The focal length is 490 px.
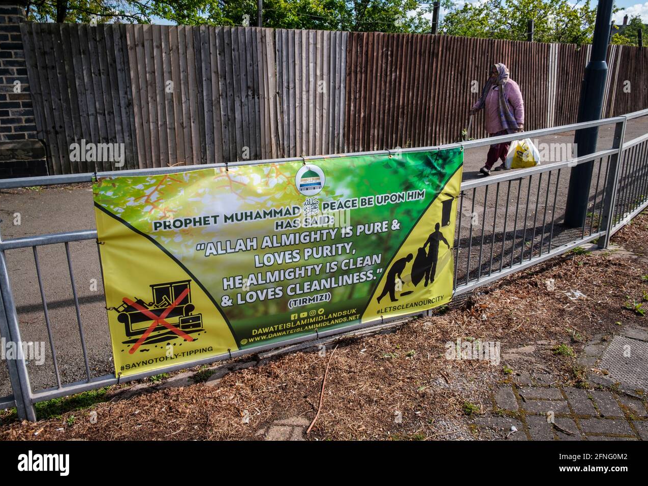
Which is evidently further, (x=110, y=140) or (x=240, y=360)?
(x=110, y=140)

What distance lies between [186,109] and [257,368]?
6629 mm

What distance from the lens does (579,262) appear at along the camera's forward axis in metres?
5.57

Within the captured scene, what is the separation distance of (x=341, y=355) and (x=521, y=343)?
1.49 metres

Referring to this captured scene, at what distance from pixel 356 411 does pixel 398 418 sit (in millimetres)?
272

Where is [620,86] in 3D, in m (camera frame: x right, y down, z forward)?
(11.37, -6.01, 18.95)

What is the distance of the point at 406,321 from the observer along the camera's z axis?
4.37m

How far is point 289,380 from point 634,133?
15098 millimetres

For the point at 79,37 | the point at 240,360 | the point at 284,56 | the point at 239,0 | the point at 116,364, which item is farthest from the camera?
the point at 239,0

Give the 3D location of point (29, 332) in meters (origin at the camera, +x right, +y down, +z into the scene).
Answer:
(-2.48, 0.76, 4.15)

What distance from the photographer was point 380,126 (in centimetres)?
1144

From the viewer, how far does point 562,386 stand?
3.49 meters

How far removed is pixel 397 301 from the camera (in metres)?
4.07

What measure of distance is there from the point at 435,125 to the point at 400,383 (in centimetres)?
989

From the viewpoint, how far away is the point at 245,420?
3.12 meters

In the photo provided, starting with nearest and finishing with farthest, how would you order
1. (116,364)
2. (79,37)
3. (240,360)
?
(116,364), (240,360), (79,37)

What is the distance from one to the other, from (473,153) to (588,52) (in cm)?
806

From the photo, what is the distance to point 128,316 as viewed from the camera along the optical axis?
120 inches

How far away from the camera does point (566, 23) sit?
23.1 metres

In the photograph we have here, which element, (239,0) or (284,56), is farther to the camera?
(239,0)

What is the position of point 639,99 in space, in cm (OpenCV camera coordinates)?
(1314, -595, 2057)

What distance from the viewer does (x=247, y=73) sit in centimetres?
944
